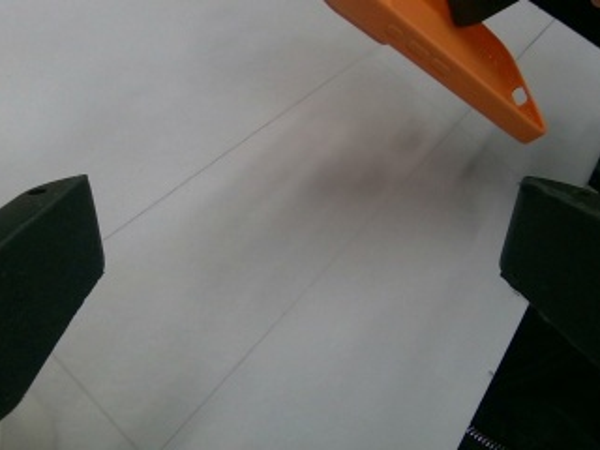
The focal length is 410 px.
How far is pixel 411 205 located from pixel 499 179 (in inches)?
3.46

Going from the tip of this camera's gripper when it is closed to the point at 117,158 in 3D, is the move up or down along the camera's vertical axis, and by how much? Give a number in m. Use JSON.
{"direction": "up", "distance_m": 0.033}

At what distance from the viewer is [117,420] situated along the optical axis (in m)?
0.168

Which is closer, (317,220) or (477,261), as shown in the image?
(317,220)

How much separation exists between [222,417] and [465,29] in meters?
0.244

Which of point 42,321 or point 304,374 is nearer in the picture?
point 42,321

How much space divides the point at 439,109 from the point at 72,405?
0.314 m

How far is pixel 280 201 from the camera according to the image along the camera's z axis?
24.4 centimetres

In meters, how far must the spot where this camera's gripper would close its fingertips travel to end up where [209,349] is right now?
0.115

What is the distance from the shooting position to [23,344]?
64 mm

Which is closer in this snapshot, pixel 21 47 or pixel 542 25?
pixel 21 47

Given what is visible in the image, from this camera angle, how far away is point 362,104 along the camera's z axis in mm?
306

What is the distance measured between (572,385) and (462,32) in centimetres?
21.4

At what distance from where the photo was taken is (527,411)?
23.0 cm

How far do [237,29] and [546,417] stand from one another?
1.055 ft

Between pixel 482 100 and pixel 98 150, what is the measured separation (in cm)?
20.1

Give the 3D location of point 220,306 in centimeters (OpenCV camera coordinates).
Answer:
(-4.1, 4.1, 20.4)

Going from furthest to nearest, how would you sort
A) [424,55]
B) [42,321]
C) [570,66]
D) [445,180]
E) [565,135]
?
[570,66] > [565,135] > [445,180] > [424,55] > [42,321]

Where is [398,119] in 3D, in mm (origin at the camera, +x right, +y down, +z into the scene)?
(73, -80, 311)

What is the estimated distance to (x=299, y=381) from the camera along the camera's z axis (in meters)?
0.200

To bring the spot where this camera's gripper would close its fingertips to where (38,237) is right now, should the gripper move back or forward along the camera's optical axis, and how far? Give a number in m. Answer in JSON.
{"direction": "back", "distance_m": 0.041}

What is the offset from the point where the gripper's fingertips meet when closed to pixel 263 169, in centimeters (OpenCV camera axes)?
(-2.1, -3.0, 14.3)

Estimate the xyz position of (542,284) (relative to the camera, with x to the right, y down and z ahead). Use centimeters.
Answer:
(4.7, 1.1, 8.1)

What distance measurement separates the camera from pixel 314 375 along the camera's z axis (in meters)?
0.203

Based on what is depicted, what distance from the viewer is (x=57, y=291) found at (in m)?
0.072

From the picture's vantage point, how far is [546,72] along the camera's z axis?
40.7 centimetres

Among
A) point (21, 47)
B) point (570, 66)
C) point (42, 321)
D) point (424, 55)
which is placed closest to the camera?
point (42, 321)
